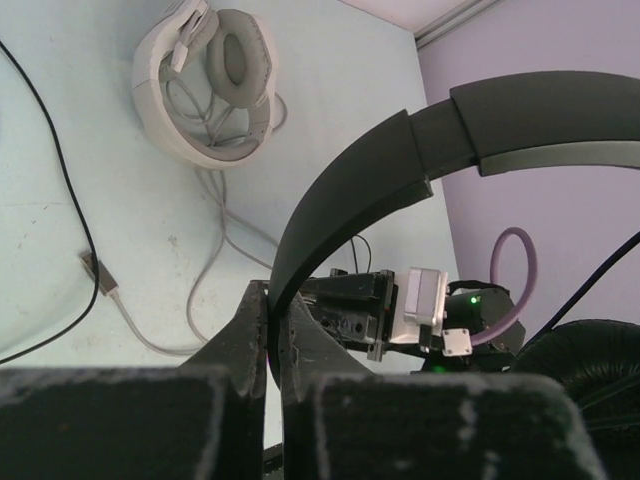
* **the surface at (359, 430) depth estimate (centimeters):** 3
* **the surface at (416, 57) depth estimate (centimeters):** 94
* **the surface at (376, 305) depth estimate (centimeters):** 37
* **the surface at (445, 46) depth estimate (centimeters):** 95
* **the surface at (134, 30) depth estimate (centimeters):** 51
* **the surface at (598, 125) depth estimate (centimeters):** 8
